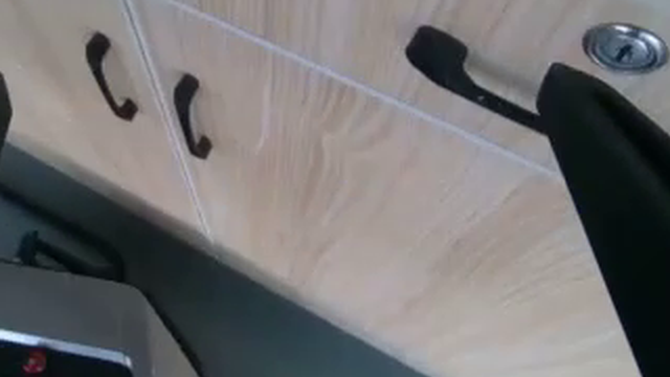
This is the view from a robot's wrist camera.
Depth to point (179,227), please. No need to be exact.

It's 99 cm away.

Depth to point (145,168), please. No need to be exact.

It's 76 cm away.

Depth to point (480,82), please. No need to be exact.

It's 30 cm away.

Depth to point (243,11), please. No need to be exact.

It's 33 cm away.

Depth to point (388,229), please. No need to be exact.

It's 55 cm away.

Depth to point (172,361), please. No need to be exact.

It's 89 cm away.

